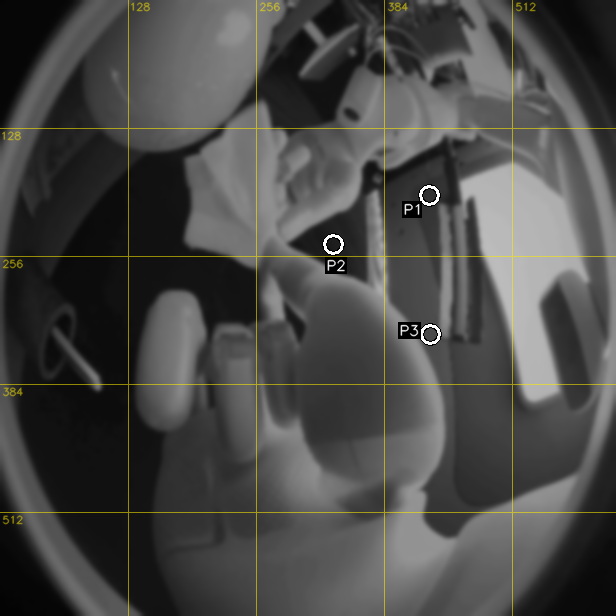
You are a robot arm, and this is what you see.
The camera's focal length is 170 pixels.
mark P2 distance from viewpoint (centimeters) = 127
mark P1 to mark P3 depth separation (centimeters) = 51
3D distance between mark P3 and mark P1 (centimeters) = 150
